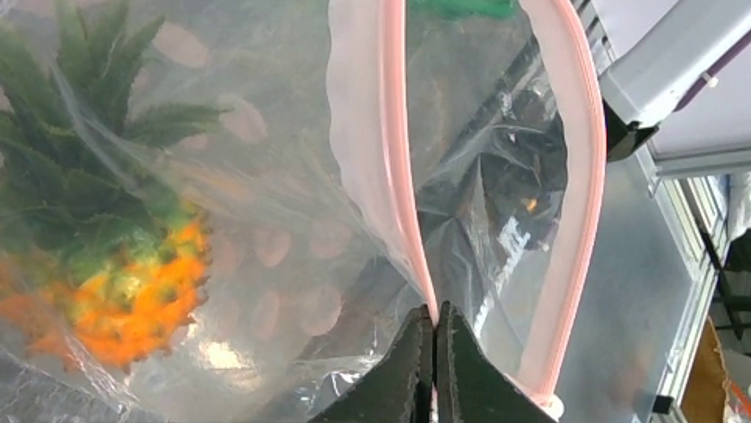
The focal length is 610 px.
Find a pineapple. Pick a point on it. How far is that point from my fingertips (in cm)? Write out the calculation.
Where the fingertips would meet: pixel (436, 318), depth ~ 14.9 cm
Pineapple: pixel (94, 254), depth ~ 33.8 cm
Ahead = object depth - fingertip depth = 33.8 - 14.9 = 18.9 cm
Right of the fingertips ~ -19.3 cm
Down from the fingertips ~ -1.2 cm
Distance = sqrt(ahead**2 + right**2 + down**2) = sqrt(18.9**2 + (-19.3)**2 + (-1.2)**2) = 27.0 cm
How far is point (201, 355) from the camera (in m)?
0.39
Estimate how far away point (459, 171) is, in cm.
58.3
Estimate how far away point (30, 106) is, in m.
0.33
